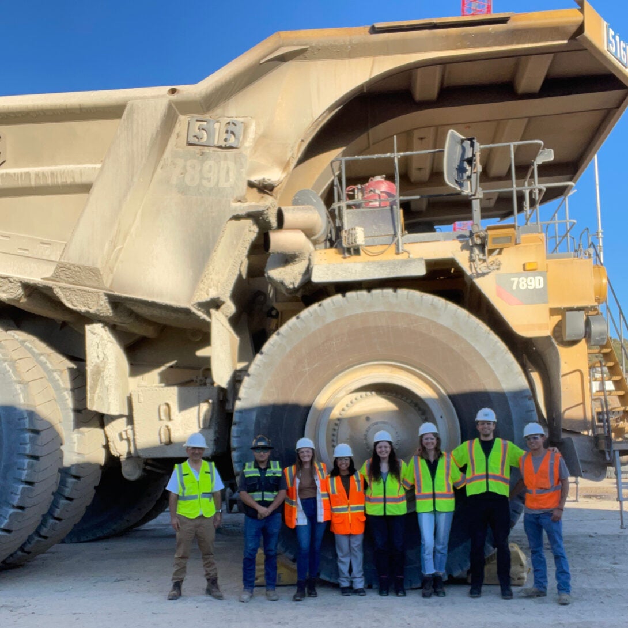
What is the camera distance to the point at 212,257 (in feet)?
17.2

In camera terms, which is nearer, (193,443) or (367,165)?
(193,443)

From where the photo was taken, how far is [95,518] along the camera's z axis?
807cm

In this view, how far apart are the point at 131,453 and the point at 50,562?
1.66 m

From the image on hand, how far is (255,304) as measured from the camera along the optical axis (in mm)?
6332

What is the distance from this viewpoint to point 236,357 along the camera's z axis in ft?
18.6

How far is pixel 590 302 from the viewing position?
5137 millimetres

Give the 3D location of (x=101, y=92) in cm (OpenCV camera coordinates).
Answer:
(-156, -162, 559)

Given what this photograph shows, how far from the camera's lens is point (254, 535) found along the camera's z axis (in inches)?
198

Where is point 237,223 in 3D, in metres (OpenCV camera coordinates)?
(-0.54, -0.63, 5.34)

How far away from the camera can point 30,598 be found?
16.6 ft

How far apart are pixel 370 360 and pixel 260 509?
1.24 meters

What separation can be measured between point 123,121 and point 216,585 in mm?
3281

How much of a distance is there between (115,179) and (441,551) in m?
3.37

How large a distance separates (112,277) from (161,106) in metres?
1.26

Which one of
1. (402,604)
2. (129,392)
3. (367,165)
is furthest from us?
(367,165)

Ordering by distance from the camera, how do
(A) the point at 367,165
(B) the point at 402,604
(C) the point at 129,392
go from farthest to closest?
(A) the point at 367,165 → (C) the point at 129,392 → (B) the point at 402,604

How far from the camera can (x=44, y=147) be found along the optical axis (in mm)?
5770

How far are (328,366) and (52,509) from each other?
96.7 inches

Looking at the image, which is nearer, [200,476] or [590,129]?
[200,476]

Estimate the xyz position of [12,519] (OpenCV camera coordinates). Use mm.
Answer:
(-2112, 1441, 5344)

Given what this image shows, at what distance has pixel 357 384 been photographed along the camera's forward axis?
17.2ft
